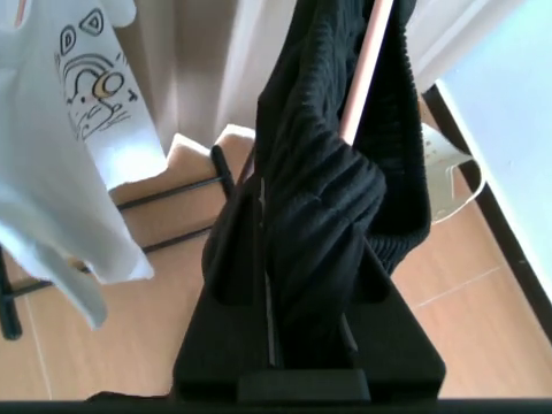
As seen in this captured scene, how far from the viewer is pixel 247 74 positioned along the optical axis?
40.22 inches

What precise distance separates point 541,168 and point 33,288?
1.711 m

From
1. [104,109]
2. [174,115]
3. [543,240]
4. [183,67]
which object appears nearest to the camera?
[104,109]

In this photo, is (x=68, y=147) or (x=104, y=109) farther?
(x=104, y=109)

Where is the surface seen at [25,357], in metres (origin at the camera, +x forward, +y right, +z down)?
(1.033, -0.720, 0.433)

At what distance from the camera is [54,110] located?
35.0 cm

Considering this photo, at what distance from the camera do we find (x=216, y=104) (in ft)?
3.548

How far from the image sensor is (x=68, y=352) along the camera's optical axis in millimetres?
1064

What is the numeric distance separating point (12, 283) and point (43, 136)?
40.06 inches

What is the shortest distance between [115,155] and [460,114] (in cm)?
137.5

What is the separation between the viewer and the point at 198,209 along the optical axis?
128.6 cm

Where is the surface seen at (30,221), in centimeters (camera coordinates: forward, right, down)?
(28.7, -19.6, 1.1)

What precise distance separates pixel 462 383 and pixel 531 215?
65.3 centimetres

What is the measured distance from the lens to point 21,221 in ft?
0.897

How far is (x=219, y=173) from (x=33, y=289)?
69.0cm

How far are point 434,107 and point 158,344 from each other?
1.437 m

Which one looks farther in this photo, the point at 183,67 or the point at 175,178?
the point at 175,178

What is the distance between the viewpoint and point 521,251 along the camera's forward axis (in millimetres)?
1439

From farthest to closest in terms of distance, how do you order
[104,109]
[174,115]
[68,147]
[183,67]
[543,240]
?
[543,240], [174,115], [183,67], [104,109], [68,147]

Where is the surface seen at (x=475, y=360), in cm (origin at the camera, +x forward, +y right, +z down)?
(134.0, 70.1, 54.1)

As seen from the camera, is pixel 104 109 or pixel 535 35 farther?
pixel 535 35

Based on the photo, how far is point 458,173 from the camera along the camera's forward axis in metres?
1.305

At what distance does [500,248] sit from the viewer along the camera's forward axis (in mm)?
1526
